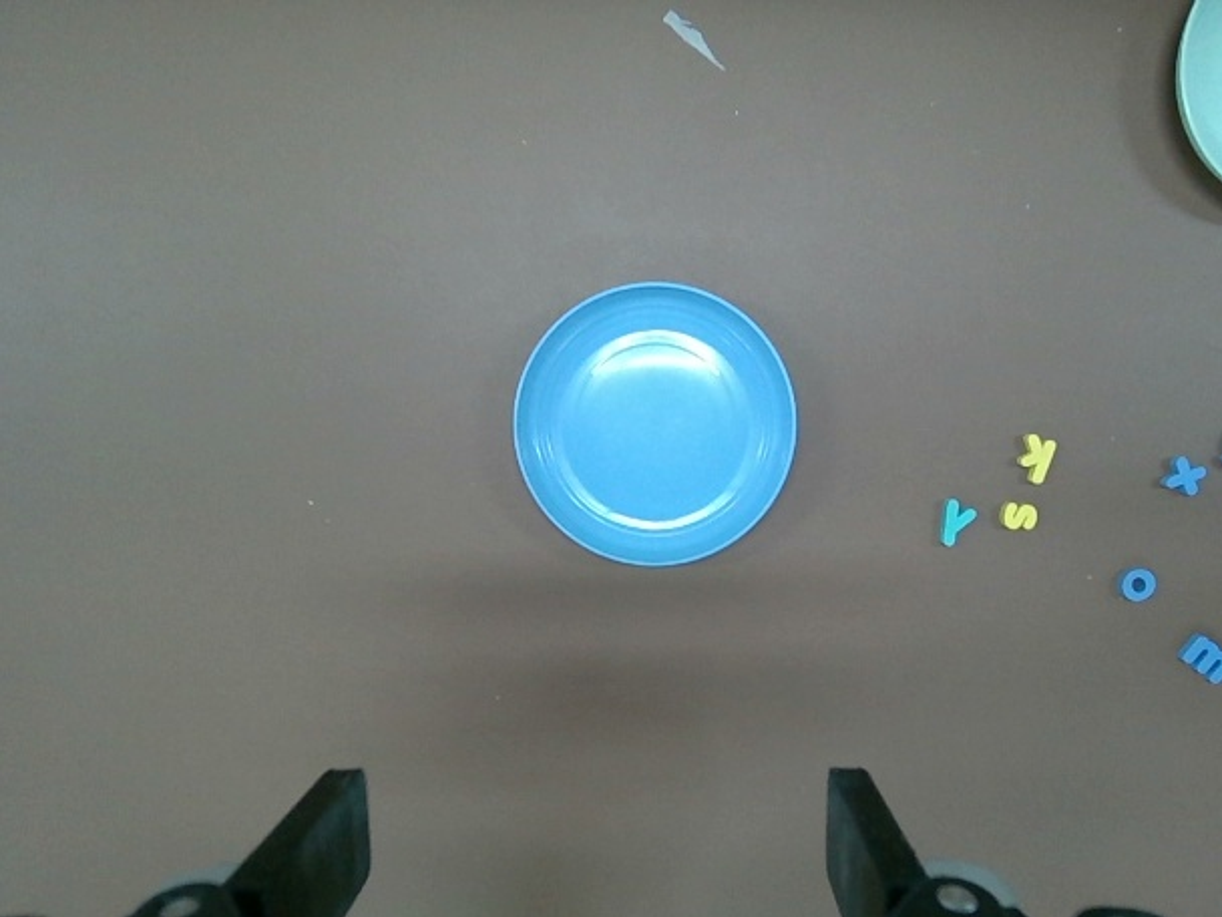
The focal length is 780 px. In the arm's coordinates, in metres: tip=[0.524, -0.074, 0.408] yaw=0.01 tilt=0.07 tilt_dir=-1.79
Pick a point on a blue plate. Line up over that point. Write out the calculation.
Blue plate: pixel (654, 411)
Spot straight below the gripper: (644, 490)
Offset right in the image ≈ 0.008 m
Offset up in the image ≈ 0.057 m
Image right, in the arm's axes = (cos(yaw), sin(yaw)) = (cos(0.01), sin(0.01)) = (1.000, 0.010)
Image up, in the arm's axes = (-sin(yaw), cos(yaw)) = (-0.010, 1.000)
Move = offset right × image right + offset up × image up = 0.008 × (1.000, 0.010) + 0.057 × (-0.010, 1.000) = (0.007, 0.057) m
Target = tip + move = (0.524, -0.074) + (0.007, 0.057) = (0.531, -0.017) m
Length of the move = √(0.007² + 0.057²) = 0.057 m
Lined up before moving (within 0.02 m)? 0.057 ≥ 0.02, so no
